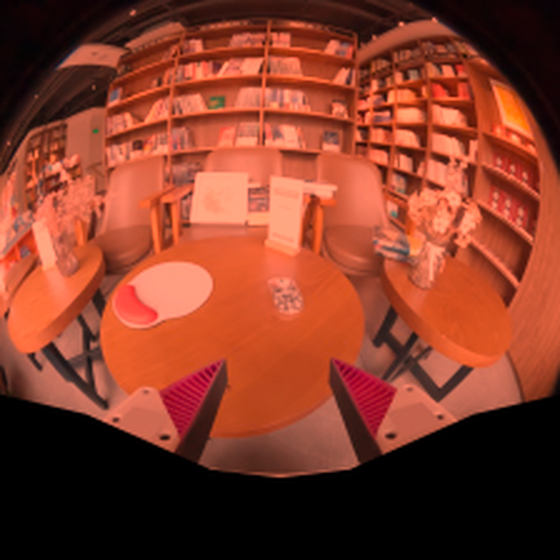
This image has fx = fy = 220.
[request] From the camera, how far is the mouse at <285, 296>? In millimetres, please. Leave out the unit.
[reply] 462
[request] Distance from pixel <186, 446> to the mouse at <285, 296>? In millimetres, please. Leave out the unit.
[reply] 403
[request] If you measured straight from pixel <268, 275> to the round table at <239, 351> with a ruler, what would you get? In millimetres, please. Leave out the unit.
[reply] 238
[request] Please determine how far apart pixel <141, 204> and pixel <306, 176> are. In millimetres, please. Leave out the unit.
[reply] 1871
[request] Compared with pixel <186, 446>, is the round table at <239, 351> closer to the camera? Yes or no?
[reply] No
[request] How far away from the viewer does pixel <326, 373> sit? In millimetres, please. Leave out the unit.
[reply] 333
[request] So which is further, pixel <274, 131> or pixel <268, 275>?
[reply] pixel <274, 131>
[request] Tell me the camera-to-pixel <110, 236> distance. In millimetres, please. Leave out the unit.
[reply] 962
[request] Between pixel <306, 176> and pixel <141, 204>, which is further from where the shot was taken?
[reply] pixel <306, 176>
